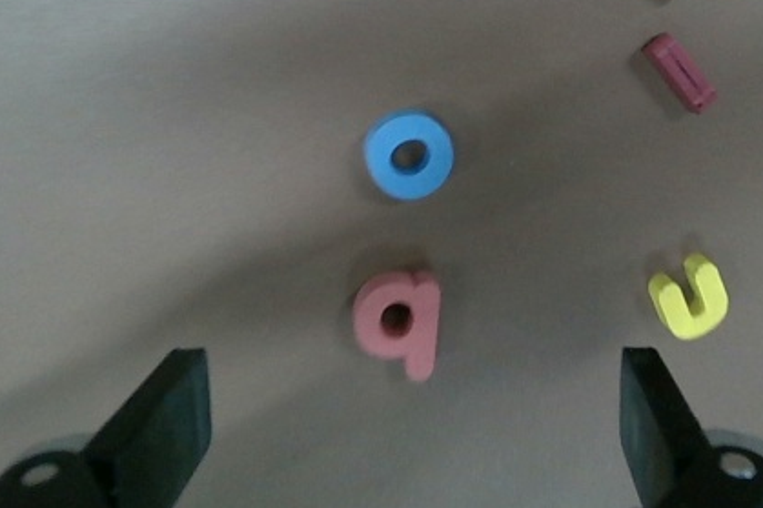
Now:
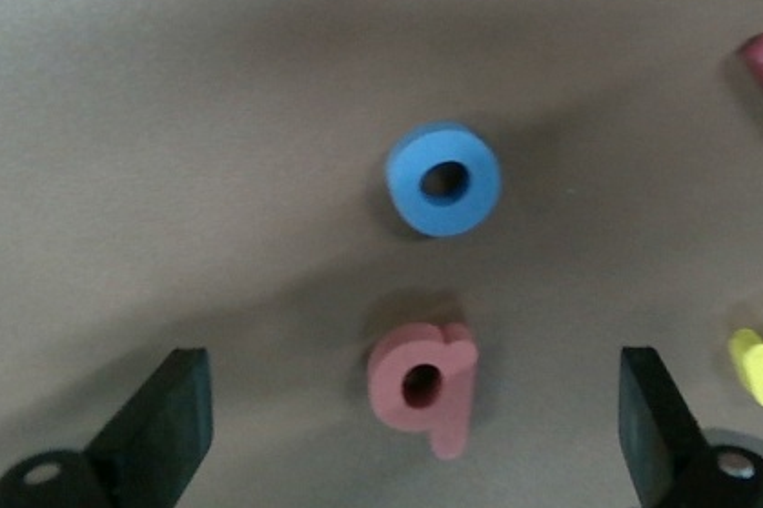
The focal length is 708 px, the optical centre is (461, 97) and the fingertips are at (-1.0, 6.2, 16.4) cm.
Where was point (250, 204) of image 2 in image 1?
[256, 178]
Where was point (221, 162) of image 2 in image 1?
[233, 145]
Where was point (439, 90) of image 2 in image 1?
[404, 83]
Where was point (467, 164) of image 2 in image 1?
[427, 142]
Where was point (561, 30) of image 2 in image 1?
[499, 34]
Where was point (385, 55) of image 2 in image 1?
[360, 58]
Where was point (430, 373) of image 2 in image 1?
[402, 310]
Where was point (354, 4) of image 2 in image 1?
[335, 19]
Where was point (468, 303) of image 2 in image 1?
[432, 253]
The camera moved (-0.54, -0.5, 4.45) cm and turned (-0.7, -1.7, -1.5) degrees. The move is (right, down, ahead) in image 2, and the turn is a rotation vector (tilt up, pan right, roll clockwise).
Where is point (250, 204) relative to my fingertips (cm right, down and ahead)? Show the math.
In image 1: (256, 178)
Lens distortion: small
Corrected for the turn = (256, 178) rotated by (0.7, 1.7, 1.5) degrees = (277, 164)
Disparity in y = 164 - 204 = -40 px
Pixels from centre = 164 - 97 = 67 px
Depth = (focal length * move down - pixels from centre * move ahead) / disparity = (708 * (-0.5) - 67 * 4.45) / (-40) = (-354 - 298.15) / (-40) = -652.15 / (-40) = 16.3 cm
Right of the camera = (x - centre x) * depth / focal length = (250 - 461) * 16.3 / 708 = -4.9 cm
Down from the camera = (y - centre y) * depth / focal length = (204 - 97) * 16.3 / 708 = 2.5 cm
From the fingertips = (right, down, depth) - fingertips = (-4.9, 2.5, 16.3) - (-1.0, 6.2, 16.4) = (-3.9, -3.7, -0.1) cm
Would the fingertips close on that exact spot? no
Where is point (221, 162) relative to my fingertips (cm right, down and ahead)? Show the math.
In image 1: (233, 145)
Lens distortion: small
Corrected for the turn = (233, 145) rotated by (0.7, 1.7, 1.5) degrees = (255, 130)
Disparity in x = 255 - 221 = 34 px
Pixels from centre = 255 - 461 = -206 px
Depth = (focal length * move right - pixels from centre * move ahead) / disparity = (708 * (-0.54) - (-206) * 4.45) / 34 = (-382.32 - (-916.7)) / 34 = 534.38 / 34 = 15.7 cm
Right of the camera = (x - centre x) * depth / focal length = (221 - 461) * 15.7 / 708 = -5.3 cm
Down from the camera = (y - centre y) * depth / focal length = (162 - 97) * 15.7 / 708 = 1.4 cm
From the fingertips = (right, down, depth) - fingertips = (-5.3, 1.4, 15.7) - (-1.0, 6.2, 16.4) = (-4.3, -4.8, -0.7) cm
Would the fingertips close on that exact spot? no
